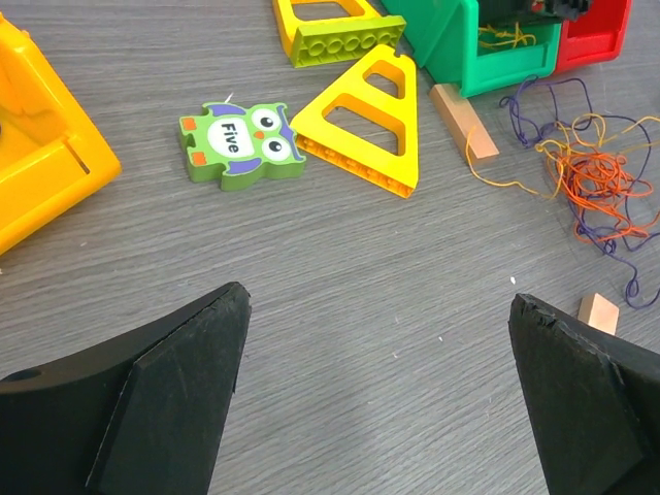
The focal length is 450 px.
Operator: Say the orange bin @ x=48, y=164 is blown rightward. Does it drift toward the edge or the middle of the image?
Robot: The middle.
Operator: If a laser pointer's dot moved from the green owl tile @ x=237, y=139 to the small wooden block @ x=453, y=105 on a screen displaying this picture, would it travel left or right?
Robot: Right.
